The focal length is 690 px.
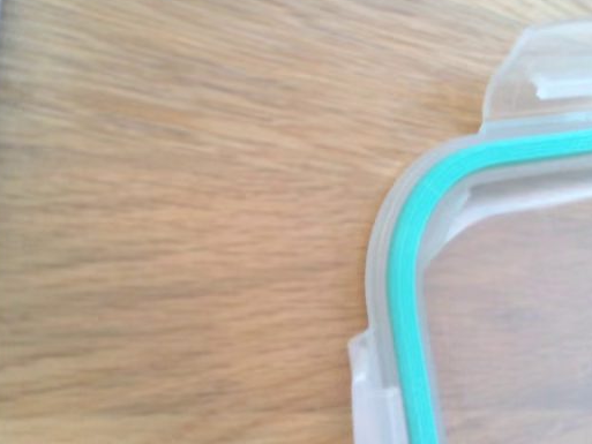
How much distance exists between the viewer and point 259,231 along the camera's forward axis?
150 millimetres

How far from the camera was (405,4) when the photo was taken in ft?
0.56

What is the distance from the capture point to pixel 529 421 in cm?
17.6

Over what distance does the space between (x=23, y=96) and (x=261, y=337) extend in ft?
0.22

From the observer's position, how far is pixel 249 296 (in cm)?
14.8

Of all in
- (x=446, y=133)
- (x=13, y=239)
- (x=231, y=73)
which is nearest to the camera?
(x=13, y=239)

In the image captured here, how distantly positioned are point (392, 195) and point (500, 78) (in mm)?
48

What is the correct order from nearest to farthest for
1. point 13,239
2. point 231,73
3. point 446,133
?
1. point 13,239
2. point 231,73
3. point 446,133

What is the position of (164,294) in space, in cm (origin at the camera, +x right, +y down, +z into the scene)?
(-2.6, 1.5, 14.0)

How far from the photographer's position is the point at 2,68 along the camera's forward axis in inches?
5.16

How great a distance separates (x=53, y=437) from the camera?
0.13 metres

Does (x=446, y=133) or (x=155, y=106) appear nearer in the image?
(x=155, y=106)

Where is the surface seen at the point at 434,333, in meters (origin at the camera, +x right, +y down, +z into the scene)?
(0.033, 0.027, 0.166)

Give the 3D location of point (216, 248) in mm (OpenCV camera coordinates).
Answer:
(-17, 6, 146)

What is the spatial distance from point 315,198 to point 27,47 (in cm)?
6.6

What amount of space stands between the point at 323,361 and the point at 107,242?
0.05 m

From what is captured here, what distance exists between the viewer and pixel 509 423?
173 millimetres

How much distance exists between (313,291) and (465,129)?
0.196 feet

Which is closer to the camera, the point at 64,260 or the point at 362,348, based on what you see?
the point at 64,260

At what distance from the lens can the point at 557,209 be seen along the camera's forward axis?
18.6 centimetres

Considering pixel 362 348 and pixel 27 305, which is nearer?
pixel 27 305

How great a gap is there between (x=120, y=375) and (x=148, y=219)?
0.03 meters

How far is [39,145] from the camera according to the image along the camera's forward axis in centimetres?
13.3
